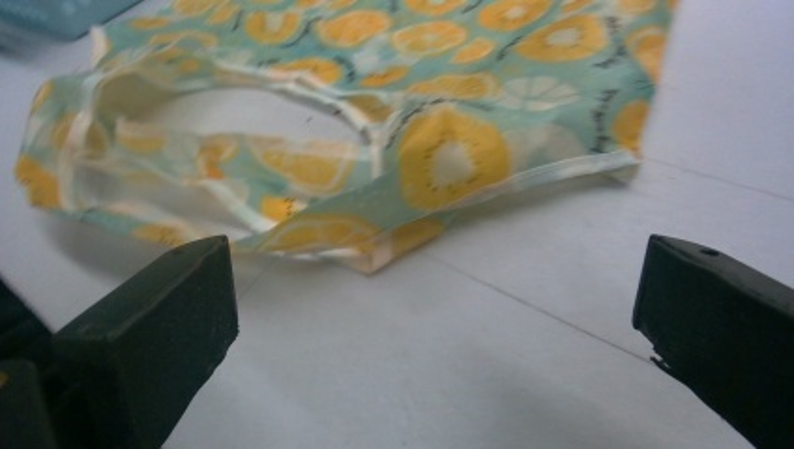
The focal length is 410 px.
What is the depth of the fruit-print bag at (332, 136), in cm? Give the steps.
Real span ≈ 28.5 cm
Edges: (27, 136), (639, 136)
Apparent span = 639 − 27 = 612 px
Depth = focal length × real span / apparent span = 410 × 28.5 / 612 = 19.1 cm
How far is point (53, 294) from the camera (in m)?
0.182
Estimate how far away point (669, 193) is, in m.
0.168
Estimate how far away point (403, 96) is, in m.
0.218
